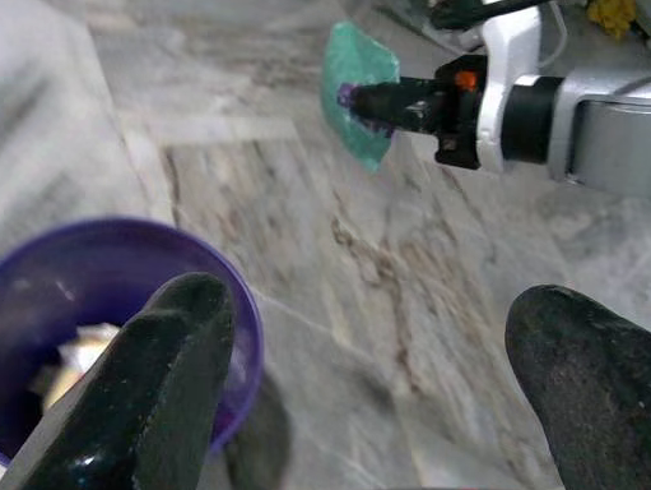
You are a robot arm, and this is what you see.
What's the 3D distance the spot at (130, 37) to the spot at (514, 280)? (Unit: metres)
approx. 1.013 metres
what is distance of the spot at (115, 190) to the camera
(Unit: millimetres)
approx. 928 millimetres
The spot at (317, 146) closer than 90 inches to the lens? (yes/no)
yes
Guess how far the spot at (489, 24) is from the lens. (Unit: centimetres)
approx. 25.9 centimetres
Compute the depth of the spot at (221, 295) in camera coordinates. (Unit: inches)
approx. 3.6 inches
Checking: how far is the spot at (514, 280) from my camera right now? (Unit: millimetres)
approx. 1181 millimetres
